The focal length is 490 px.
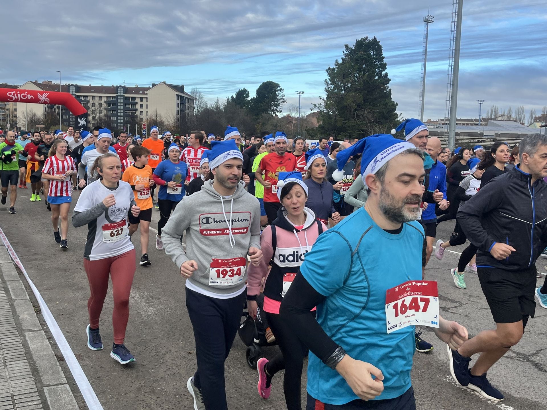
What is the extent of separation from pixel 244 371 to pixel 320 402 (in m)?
2.52

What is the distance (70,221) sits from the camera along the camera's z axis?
12094 mm

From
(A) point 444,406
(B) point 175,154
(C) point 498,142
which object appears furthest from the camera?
(B) point 175,154

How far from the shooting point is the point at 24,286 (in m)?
6.68

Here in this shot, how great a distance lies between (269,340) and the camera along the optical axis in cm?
463

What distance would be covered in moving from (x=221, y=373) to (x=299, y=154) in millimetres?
7476

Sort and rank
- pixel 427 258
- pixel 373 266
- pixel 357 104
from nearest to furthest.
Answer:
pixel 373 266 < pixel 427 258 < pixel 357 104

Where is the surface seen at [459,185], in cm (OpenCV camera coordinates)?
(349, -37, 912)

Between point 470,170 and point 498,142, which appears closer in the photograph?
point 498,142

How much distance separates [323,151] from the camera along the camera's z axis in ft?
54.0

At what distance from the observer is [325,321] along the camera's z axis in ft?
7.08

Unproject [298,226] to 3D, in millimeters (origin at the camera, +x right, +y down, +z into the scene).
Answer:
(213, 177, 4082)

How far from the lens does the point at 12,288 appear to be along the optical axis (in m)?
6.43

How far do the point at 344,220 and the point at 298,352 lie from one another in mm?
1686

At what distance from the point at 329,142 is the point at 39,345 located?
23.1m

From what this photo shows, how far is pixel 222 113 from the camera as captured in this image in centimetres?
7875

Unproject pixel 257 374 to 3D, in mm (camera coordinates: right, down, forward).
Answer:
(-143, 1564, 4492)

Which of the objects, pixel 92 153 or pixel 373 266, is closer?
pixel 373 266

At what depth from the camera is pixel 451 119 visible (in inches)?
774

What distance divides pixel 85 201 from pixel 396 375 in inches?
143

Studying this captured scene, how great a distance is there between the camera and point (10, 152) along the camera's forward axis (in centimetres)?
1327

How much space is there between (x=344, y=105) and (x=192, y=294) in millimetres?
46730

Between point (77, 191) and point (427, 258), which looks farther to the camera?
point (77, 191)
